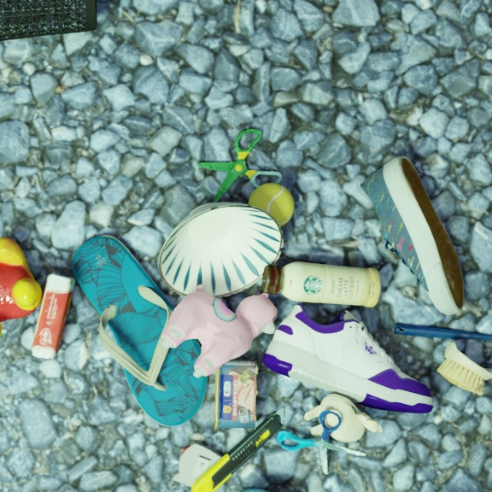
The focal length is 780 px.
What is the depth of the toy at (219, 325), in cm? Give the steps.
Edges: (193, 373), (277, 310)
Actual size across the line of sight ~ 14.5 cm
Size in pixels = sqrt((277 - 193)**2 + (373 - 310)**2) = 105 px
Distance = focal length * actual size / size in pixels = 780 * 14.5 / 105 = 107.7 cm
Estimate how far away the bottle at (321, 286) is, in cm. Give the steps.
Edges: (262, 279), (381, 290)
Actual size across the line of sight ~ 16.8 cm
Size in pixels = sqrt((381 - 262)**2 + (290 - 279)**2) = 120 px
Distance = focal length * actual size / size in pixels = 780 * 16.8 / 120 = 109.2 cm
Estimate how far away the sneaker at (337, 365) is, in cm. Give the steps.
Edges: (269, 342), (432, 402)
Actual size across the line of sight ~ 24.4 cm
Size in pixels = sqrt((432 - 269)**2 + (402 - 342)**2) = 174 px
Distance = focal length * actual size / size in pixels = 780 * 24.4 / 174 = 109.4 cm
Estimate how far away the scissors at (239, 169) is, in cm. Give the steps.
Edges: (212, 200), (279, 172)
Actual size across the line of sight ~ 10.6 cm
Size in pixels = sqrt((279 - 212)**2 + (200 - 172)**2) = 73 px
Distance = focal length * actual size / size in pixels = 780 * 10.6 / 73 = 113.3 cm
